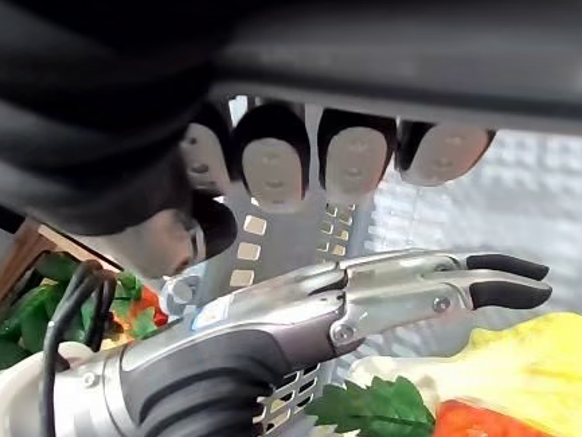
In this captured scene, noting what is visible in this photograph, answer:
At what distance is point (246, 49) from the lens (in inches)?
2.43

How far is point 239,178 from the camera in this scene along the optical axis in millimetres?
100

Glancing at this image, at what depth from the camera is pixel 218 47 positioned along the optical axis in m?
0.062

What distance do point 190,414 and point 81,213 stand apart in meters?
0.111

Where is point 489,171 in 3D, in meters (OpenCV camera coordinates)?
(0.173, -0.041, 0.356)

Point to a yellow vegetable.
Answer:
(551,370)

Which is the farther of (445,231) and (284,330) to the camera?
(445,231)

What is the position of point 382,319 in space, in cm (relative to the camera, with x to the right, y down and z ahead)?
(3.8, 4.1, 16.8)

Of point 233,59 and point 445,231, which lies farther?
point 445,231

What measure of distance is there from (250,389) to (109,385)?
61 mm

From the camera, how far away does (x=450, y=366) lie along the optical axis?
273 mm

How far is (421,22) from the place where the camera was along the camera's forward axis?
5.5 cm

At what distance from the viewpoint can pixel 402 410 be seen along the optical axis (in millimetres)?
257

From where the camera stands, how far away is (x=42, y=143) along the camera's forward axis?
0.193 ft

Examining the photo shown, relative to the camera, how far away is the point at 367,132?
0.084m

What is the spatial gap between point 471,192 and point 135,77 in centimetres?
35.2

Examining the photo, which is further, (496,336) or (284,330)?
(496,336)

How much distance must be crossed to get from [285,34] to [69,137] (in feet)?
0.117
